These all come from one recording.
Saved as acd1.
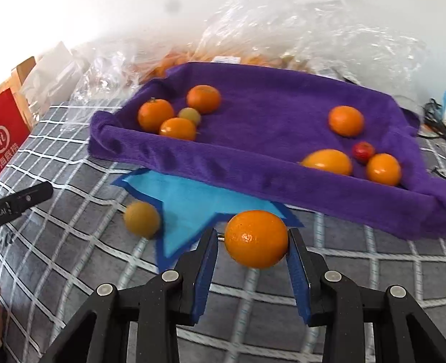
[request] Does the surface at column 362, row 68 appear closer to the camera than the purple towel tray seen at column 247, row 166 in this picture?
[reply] no
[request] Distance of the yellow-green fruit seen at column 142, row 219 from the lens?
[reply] 152 mm
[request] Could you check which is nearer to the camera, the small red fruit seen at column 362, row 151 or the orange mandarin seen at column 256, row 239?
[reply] the orange mandarin
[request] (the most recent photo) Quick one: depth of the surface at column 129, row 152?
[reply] 212 mm
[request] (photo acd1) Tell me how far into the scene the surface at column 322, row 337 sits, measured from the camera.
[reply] 99 mm
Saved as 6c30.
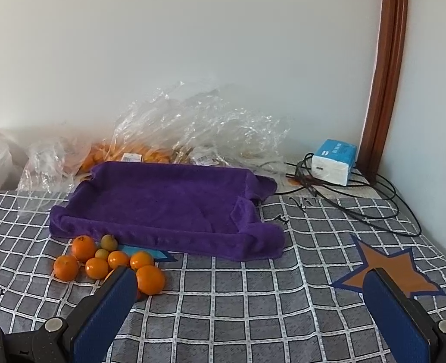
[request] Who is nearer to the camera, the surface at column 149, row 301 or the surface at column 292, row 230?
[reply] the surface at column 149, row 301
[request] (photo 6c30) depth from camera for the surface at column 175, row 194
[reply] 517 mm
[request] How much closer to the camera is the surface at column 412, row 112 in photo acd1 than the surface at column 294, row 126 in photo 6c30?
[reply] 460 mm
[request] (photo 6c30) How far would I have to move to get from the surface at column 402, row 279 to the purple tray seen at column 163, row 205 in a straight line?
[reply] 433 mm
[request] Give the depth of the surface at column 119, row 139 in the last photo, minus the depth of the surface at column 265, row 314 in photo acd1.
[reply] 507 mm
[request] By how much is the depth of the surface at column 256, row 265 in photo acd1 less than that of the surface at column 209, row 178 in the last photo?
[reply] 448 mm
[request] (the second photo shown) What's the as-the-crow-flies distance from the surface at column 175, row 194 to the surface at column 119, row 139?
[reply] 235 mm
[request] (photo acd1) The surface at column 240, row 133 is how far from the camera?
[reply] 235 mm
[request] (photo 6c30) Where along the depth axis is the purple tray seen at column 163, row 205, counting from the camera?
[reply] 489 mm
